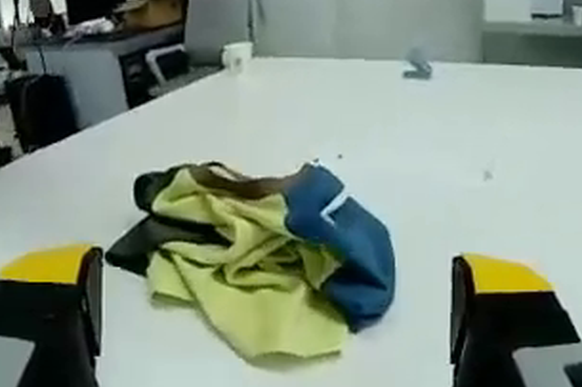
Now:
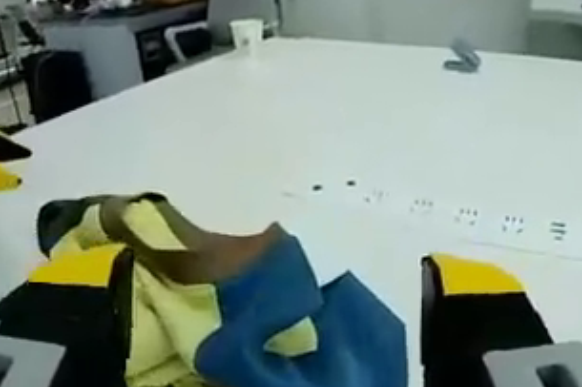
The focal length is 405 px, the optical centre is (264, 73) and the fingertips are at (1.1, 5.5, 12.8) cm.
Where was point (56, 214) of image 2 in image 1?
[148, 182]
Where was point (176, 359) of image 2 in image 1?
[265, 241]
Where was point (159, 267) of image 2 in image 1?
[238, 195]
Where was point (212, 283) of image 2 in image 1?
[279, 192]
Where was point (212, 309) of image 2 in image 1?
[282, 206]
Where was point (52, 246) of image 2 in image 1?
[151, 204]
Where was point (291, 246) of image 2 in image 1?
[322, 171]
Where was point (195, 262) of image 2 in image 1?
[265, 185]
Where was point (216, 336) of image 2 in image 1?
[291, 215]
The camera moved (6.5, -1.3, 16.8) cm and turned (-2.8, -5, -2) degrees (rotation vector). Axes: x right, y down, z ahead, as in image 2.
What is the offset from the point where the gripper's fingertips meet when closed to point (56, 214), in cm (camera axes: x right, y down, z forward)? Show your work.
Match in image 1: (148, 182)
Lens distortion: too large to triangulate
Depth by eye ≈ 26.1 cm
Right of the camera ≈ -15.6 cm
Down from the camera ≈ 10.6 cm
From the fingertips = (right, down, depth) - fingertips = (-15.6, 10.6, 26.1) - (1.1, 5.5, 12.8) = (-16.7, 5.1, 13.3) cm
Between the fingers? no
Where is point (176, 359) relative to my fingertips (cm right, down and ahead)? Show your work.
Match in image 1: (265, 241)
Lens distortion: too large to triangulate
Depth by eye ≈ 15.9 cm
Right of the camera ≈ -4.3 cm
Down from the camera ≈ 14.1 cm
From the fingertips = (right, down, depth) - fingertips = (-4.3, 14.1, 15.9) - (1.1, 5.5, 12.8) = (-5.4, 8.6, 3.1) cm
Between the fingers? no
